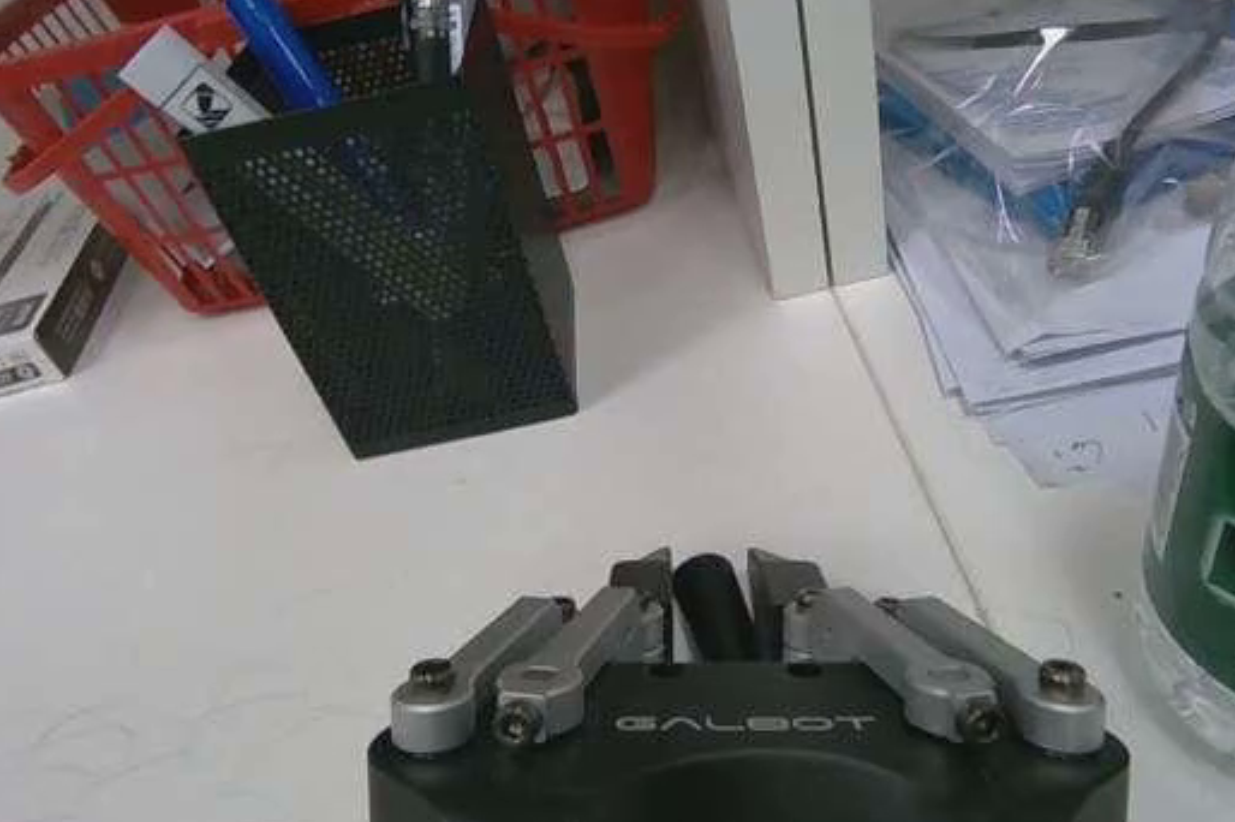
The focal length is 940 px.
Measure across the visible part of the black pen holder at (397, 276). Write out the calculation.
True size: about 12.9 cm
Endpoints: (321, 27), (447, 438)
Apparent size = sqrt((447 - 321)^2 + (438 - 27)^2) = 430 px
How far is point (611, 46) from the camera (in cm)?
30.5
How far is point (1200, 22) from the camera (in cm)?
31.9
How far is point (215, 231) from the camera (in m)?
0.341
